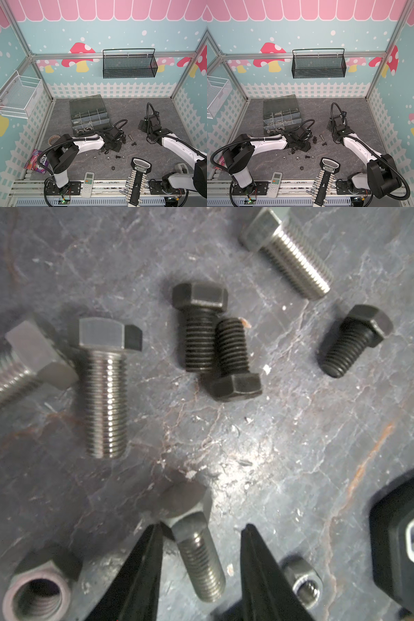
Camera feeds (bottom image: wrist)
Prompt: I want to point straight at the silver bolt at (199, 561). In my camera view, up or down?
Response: down

